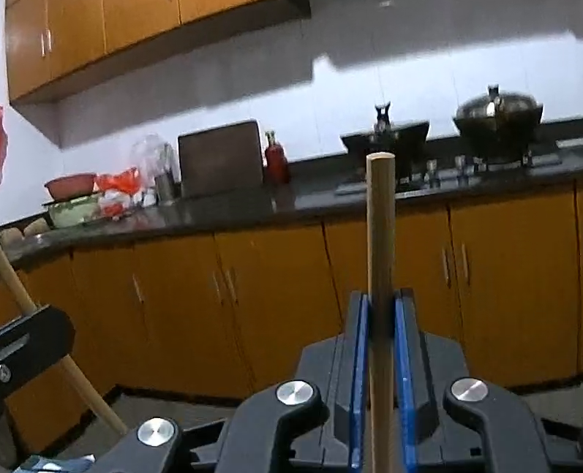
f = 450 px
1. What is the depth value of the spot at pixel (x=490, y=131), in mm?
1322 millimeters.
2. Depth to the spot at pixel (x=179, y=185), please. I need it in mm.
2142 millimeters.
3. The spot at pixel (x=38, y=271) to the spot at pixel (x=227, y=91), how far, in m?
1.146 meters.
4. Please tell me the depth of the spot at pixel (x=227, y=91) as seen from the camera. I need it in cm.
197.1 centimeters.
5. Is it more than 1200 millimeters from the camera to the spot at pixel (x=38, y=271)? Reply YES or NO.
YES.
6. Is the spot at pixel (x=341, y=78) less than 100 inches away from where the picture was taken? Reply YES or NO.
YES.
